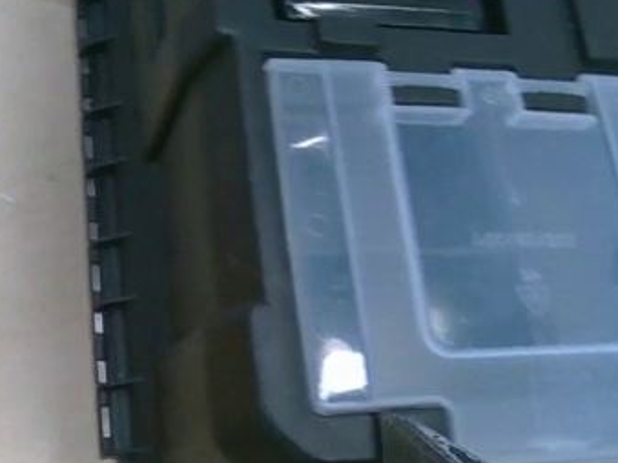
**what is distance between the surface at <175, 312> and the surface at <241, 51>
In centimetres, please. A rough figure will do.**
Approx. 8 cm

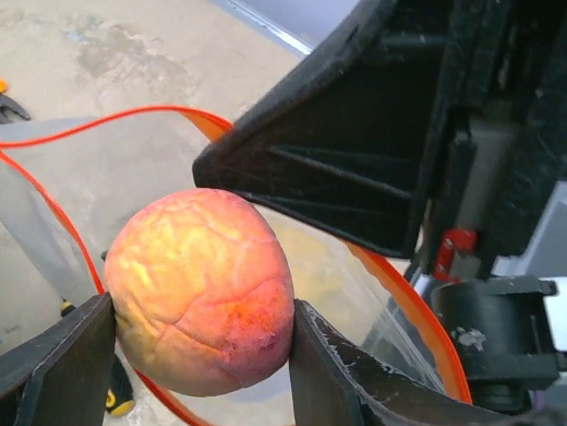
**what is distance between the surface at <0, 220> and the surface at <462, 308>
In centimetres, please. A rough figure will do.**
Approx. 39 cm

